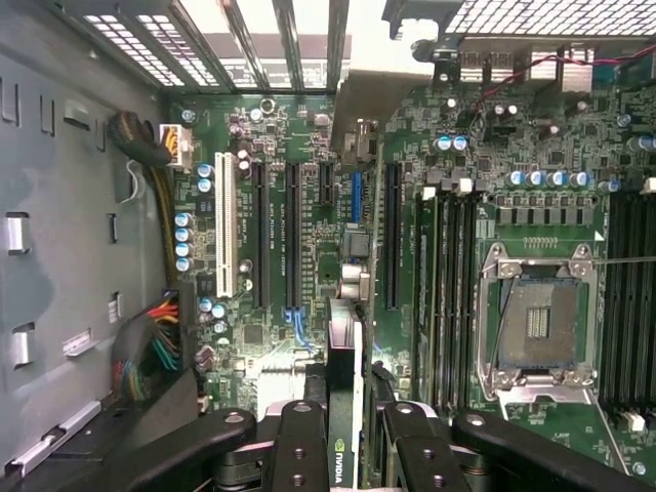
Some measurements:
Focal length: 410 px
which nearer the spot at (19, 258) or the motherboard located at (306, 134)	spot at (19, 258)
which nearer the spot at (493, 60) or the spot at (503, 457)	spot at (503, 457)
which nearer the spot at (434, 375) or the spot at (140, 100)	spot at (140, 100)
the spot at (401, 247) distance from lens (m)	0.25
